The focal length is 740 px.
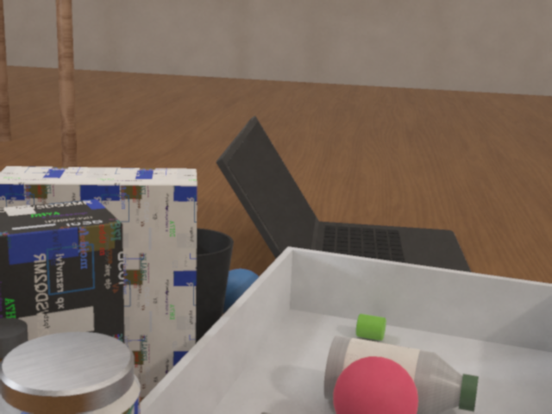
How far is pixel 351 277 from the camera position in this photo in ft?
2.693

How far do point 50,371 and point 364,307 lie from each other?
48.4 cm

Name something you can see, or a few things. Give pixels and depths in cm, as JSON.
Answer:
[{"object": "ball", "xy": [375, 388], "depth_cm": 56.2}, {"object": "cylinder", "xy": [371, 327], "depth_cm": 77.5}]

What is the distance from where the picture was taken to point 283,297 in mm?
821

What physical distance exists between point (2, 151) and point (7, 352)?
4.094 ft

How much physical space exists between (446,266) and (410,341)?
0.750 ft

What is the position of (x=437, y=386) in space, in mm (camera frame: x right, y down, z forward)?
(134, 149, 616)

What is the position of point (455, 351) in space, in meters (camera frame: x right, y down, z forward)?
(0.185, 0.149, 0.767)

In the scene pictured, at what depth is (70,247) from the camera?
49.7 cm

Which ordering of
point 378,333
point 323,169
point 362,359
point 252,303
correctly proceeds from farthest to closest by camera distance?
point 323,169 > point 378,333 > point 252,303 > point 362,359

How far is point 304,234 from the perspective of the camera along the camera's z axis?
3.322ft

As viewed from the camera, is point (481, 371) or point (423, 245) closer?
point (481, 371)

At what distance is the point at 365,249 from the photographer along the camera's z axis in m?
1.034

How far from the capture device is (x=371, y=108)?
8.031ft

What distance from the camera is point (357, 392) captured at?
0.566 metres

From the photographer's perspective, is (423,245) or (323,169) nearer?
(423,245)

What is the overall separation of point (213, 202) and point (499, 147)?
0.912 m

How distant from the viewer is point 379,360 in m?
0.583
